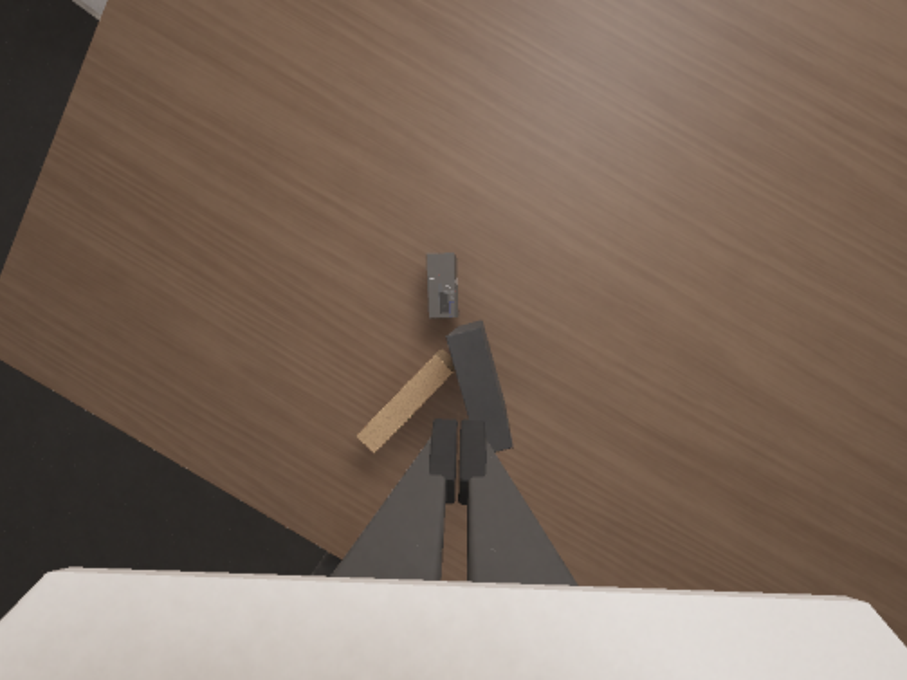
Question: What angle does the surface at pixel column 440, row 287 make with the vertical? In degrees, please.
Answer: 90 degrees

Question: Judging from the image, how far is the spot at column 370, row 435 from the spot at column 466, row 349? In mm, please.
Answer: 169 mm

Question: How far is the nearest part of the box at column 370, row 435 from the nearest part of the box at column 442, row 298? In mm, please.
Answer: 35 mm

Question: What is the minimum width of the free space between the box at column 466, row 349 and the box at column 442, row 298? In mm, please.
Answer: 10 mm

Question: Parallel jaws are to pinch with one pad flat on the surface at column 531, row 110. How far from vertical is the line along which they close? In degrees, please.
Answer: 0 degrees

